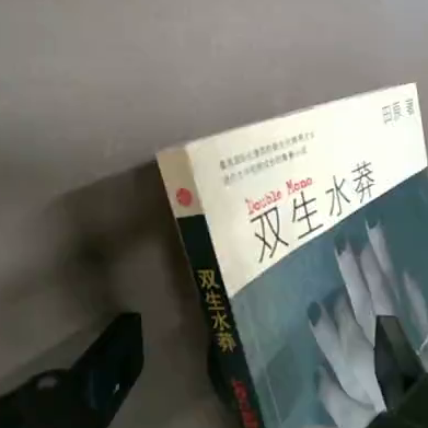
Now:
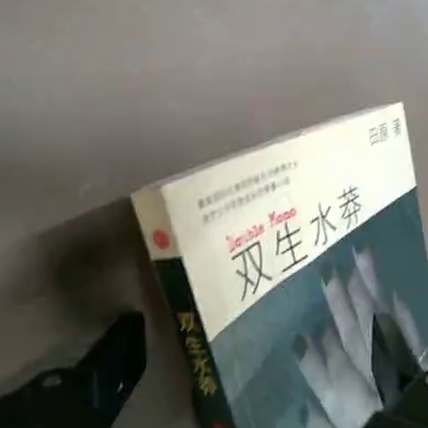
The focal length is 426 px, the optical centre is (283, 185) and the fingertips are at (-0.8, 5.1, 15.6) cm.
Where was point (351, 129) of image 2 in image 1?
[365, 106]
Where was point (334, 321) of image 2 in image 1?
[346, 289]
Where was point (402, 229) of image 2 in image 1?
[414, 209]
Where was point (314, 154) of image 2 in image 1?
[330, 127]
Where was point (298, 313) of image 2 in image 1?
[313, 280]
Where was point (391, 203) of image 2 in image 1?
[403, 181]
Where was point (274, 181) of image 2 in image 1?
[291, 149]
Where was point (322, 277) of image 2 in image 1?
[336, 247]
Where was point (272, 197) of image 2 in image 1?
[289, 165]
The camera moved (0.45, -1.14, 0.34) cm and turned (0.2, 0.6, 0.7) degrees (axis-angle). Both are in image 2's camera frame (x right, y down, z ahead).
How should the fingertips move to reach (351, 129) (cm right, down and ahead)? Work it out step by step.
Same point in image 1: (365, 106)
Lens distortion: small
With the camera's turn undone = (365, 106) rotated by (-0.2, -0.6, -0.7) degrees = (359, 107)
Disparity in y = 107 - 129 = -22 px
Pixels from centre = 107 - 185 = -78 px
Depth = (focal length · move down - pixels from centre · move ahead) / disparity = (426 · (-1.14) - (-78) · 0.34) / (-22) = (-485.64 - (-26.52)) / (-22) = -459.12 / (-22) = 20.9 cm
Right of the camera = (x - centre x) · depth / focal length = (351 - 283) · 20.9 / 426 = 3.3 cm
Down from the camera = (y - centre y) · depth / focal length = (129 - 185) · 20.9 / 426 = -2.7 cm
Offset = (right, down, depth) - fingertips = (3.3, -2.7, 20.9) - (-0.8, 5.1, 15.6) = (4.1, -7.8, 5.3) cm
Between the fingers? no
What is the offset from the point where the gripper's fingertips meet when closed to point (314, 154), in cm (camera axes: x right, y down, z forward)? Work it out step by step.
Same point in image 1: (330, 127)
Lens distortion: small
With the camera's turn undone = (330, 127) rotated by (-0.2, -0.6, -0.7) degrees = (325, 128)
Disparity in y = 128 - 154 = -26 px
Pixels from centre = 128 - 185 = -57 px
Depth = (focal length · move down - pixels from centre · move ahead) / disparity = (426 · (-1.14) - (-57) · 0.34) / (-26) = (-485.64 - (-19.38)) / (-26) = -466.26 / (-26) = 17.9 cm
Right of the camera = (x - centre x) · depth / focal length = (314 - 283) · 17.9 / 426 = 1.3 cm
Down from the camera = (y - centre y) · depth / focal length = (154 - 185) · 17.9 / 426 = -1.3 cm
Offset = (right, down, depth) - fingertips = (1.3, -1.3, 17.9) - (-0.8, 5.1, 15.6) = (2.1, -6.4, 2.3) cm
Between the fingers? no
